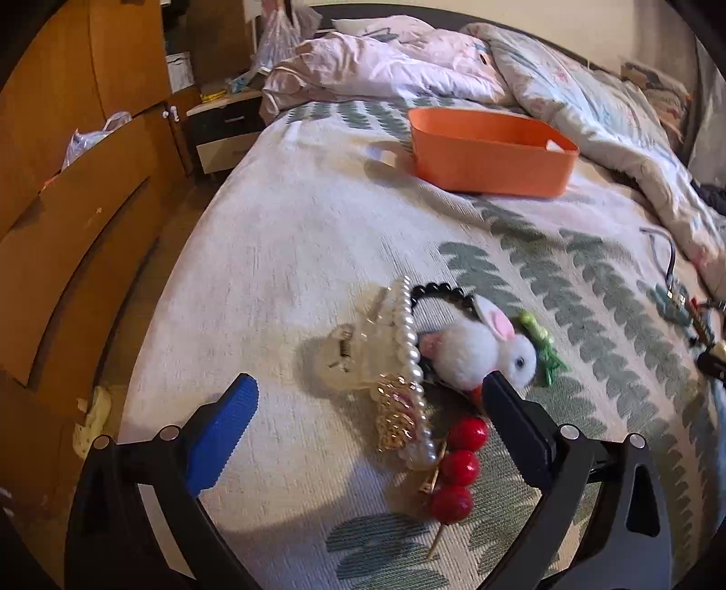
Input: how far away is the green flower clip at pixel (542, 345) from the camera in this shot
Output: 0.151 m
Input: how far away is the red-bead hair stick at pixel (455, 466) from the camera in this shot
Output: 0.101 m
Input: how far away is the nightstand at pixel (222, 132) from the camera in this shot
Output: 1.015 m
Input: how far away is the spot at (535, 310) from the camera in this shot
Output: 0.178 m
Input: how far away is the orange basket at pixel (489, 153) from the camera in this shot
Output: 0.226 m
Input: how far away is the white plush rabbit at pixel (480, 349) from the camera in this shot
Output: 0.117 m
